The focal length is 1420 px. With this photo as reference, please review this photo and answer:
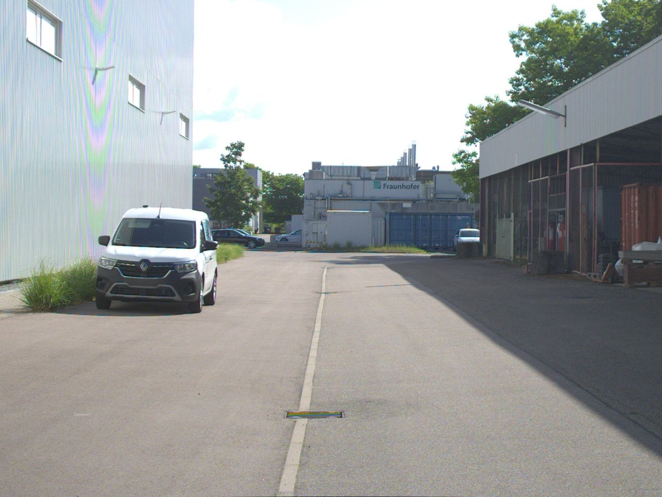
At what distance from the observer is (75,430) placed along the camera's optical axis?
1062 centimetres

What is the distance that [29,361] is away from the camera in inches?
608

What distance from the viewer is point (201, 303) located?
79.8 feet

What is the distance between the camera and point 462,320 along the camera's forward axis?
22.9 m

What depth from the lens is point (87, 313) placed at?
75.9 ft

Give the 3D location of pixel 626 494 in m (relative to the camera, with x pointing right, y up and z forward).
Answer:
(1.70, -1.41, 8.16)

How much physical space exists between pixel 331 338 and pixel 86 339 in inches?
141

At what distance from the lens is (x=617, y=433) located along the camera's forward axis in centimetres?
1044

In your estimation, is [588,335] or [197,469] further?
[588,335]

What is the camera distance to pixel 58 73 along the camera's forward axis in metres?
34.7

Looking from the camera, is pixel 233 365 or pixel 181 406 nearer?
pixel 181 406

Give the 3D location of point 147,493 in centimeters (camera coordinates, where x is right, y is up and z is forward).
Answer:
(-107, -141, 824)

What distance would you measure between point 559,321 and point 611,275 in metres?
17.2

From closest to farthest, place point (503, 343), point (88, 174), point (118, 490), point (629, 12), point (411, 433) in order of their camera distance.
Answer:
1. point (118, 490)
2. point (411, 433)
3. point (503, 343)
4. point (88, 174)
5. point (629, 12)

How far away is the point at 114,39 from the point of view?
4271 centimetres

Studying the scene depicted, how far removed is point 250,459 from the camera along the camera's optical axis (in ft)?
31.9

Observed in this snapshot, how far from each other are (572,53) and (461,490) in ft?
226

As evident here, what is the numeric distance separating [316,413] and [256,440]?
1.99 m

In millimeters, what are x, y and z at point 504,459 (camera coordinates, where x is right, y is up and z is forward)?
(1166, -1410, 9538)

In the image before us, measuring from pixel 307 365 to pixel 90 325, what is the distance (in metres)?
5.12

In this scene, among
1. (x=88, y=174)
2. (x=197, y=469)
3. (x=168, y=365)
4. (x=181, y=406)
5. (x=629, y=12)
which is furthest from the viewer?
(x=629, y=12)

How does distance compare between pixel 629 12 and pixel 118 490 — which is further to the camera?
pixel 629 12

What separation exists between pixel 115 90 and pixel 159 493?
35683 mm
